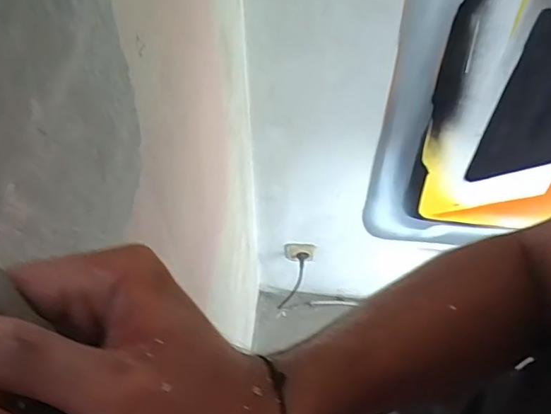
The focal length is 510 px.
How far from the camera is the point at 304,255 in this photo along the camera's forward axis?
142.1 centimetres

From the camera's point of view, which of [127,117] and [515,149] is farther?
[515,149]

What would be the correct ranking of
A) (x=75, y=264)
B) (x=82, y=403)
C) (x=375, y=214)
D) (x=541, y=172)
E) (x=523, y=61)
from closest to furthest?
(x=82, y=403), (x=75, y=264), (x=523, y=61), (x=541, y=172), (x=375, y=214)

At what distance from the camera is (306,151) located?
3.455 feet

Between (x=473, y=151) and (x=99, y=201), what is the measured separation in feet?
2.931

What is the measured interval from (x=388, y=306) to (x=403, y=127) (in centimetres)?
76.6

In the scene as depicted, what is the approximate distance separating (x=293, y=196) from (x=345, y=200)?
0.414 feet

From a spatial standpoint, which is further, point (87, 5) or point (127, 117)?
point (127, 117)

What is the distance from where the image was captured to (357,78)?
0.890m

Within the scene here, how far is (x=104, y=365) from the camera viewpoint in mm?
173

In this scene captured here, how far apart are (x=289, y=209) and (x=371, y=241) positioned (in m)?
0.269

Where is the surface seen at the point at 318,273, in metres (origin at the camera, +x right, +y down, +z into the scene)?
(0.128, 0.196, 1.507)

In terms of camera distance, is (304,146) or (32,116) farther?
(304,146)

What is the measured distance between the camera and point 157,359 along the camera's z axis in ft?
0.589

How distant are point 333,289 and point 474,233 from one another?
0.492 meters

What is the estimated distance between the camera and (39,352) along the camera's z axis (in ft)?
0.550

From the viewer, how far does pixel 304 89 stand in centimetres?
91.9

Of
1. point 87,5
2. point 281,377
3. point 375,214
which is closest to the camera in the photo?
point 281,377

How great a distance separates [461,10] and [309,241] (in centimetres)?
73.2

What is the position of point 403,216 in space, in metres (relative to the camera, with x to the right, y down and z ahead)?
(0.315, 0.024, 1.255)

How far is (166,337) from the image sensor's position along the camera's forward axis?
0.186 m

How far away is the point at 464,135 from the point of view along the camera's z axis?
3.302 ft

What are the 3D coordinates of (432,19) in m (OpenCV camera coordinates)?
(0.245, -0.291, 0.793)
